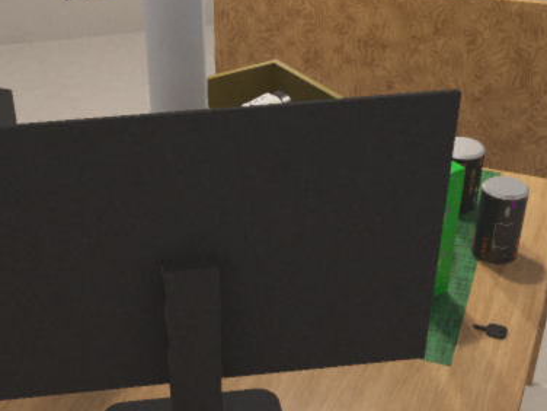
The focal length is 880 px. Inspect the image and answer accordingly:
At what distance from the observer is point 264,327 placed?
940 mm

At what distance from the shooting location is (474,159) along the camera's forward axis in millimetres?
1433

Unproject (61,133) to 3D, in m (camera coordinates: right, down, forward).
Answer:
(-0.192, -0.065, 0.781)

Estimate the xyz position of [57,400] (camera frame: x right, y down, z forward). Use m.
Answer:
(-0.274, 0.247, 1.085)

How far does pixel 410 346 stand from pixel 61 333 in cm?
38.6

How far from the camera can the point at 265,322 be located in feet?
3.074

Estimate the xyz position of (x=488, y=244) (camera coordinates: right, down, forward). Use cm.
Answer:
(31.8, 5.8, 134.3)

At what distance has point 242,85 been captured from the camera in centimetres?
145.6

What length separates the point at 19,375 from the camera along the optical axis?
912mm

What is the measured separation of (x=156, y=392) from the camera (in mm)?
1102

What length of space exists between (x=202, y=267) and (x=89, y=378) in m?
0.197

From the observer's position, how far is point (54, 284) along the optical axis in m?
0.862

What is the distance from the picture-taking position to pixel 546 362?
2.200 meters

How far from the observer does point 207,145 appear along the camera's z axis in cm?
81.6
